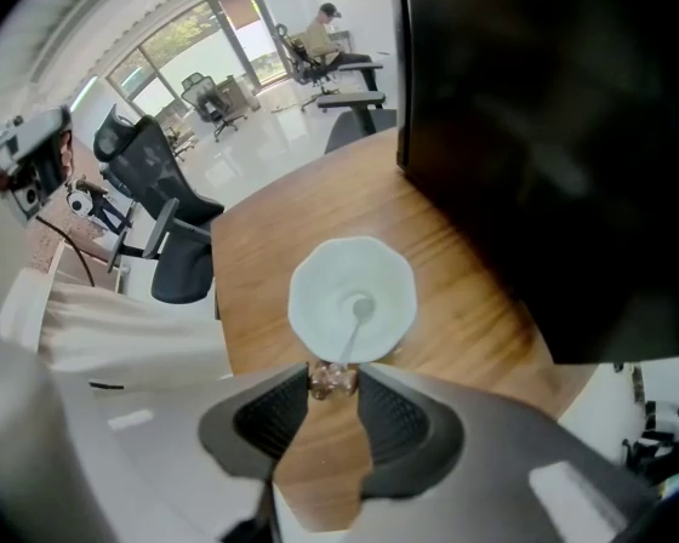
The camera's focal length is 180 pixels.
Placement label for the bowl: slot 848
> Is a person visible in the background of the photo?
Yes, a person is seated in the background.
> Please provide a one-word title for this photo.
Workspace
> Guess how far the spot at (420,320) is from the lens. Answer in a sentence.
The range from the camera to the spot at (420,320) is 20.2 centimeters.
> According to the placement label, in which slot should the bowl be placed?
The bowl should be placed in slot 848.
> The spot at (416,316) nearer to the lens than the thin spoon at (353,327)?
no
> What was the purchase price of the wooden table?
The purchase price of the table cannot be determined from the photo.
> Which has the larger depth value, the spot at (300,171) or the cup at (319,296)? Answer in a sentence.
Of the pair the spot at (300,171) and the cup at (319,296), the one farther out is the spot at (300,171).
